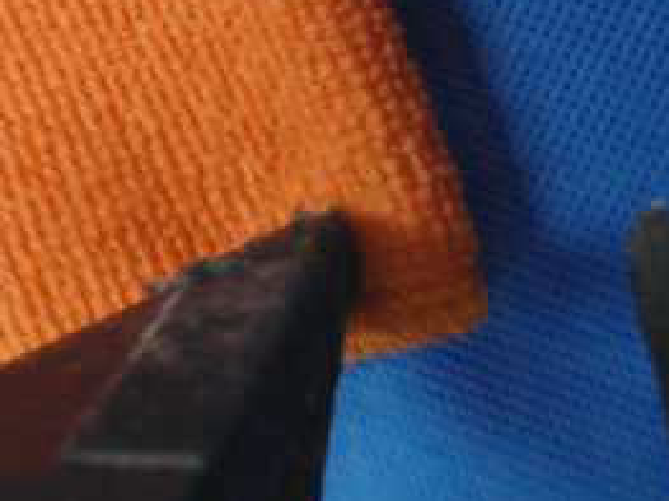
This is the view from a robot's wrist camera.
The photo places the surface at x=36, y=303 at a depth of 17.6 cm.
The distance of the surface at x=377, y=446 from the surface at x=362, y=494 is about 0.6 cm.
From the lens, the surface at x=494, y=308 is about 17.8 cm away.
